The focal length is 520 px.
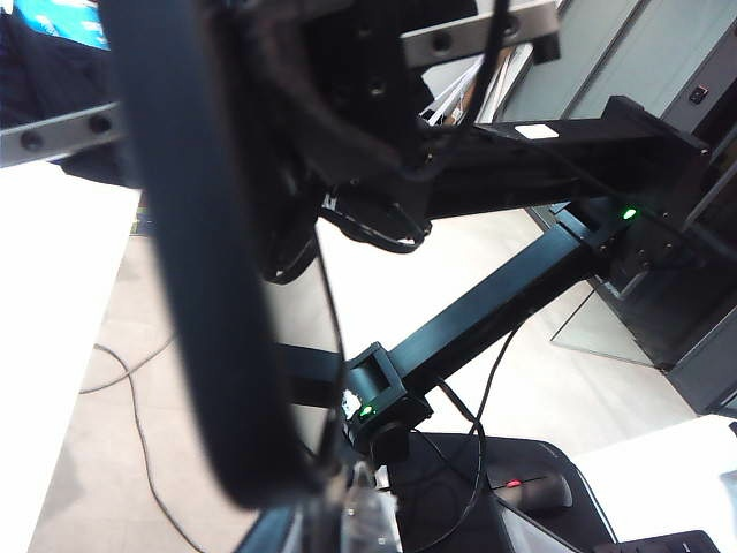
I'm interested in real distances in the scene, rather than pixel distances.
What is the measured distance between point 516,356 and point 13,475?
2.308m

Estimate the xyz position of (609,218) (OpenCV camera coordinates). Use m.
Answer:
(0.189, -0.049, 0.428)

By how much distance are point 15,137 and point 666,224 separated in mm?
402

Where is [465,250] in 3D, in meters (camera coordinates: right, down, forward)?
(0.560, -0.176, 3.346)

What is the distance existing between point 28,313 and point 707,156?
1.974 ft

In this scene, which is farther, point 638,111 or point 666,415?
point 666,415

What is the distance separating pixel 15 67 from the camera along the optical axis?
679mm

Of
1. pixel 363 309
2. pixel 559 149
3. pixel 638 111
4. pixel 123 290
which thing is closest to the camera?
pixel 559 149

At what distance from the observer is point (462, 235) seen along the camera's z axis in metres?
3.529

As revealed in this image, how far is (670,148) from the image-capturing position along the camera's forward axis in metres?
0.381

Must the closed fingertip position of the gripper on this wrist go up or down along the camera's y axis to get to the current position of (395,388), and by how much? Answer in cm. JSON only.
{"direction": "down", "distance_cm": 5.8}

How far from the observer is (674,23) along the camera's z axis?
11.456ft

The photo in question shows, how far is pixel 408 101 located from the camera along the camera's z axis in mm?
159

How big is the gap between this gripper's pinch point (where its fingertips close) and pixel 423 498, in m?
0.499

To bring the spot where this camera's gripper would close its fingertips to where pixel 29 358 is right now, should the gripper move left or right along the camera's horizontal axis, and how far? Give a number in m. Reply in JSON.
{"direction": "left", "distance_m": 0.306}

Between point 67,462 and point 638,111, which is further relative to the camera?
point 67,462

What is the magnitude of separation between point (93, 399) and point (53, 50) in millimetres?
944

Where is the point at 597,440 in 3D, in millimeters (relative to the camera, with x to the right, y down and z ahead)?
(926, 689, 2226)

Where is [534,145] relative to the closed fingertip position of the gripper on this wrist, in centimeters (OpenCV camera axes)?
(11.0, -12.3, 24.3)

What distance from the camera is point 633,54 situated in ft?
12.279

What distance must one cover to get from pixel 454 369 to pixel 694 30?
3.883 metres

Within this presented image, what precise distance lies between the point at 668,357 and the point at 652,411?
682 mm

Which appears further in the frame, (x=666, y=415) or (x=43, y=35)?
(x=666, y=415)

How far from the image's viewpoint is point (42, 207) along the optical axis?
0.637m

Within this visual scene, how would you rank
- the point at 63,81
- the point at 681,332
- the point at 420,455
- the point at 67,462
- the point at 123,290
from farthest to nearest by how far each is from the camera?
the point at 681,332, the point at 123,290, the point at 67,462, the point at 63,81, the point at 420,455

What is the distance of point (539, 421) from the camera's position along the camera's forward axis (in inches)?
84.46

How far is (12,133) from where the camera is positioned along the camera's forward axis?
0.565ft
